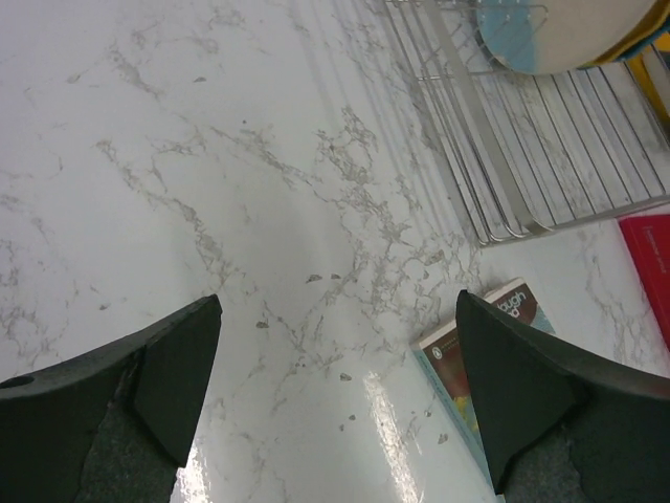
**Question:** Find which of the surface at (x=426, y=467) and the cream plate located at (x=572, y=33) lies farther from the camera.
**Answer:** the cream plate located at (x=572, y=33)

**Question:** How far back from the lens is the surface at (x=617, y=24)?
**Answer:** 390mm

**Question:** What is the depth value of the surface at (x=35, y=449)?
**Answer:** 60mm

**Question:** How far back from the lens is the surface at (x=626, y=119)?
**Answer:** 550mm

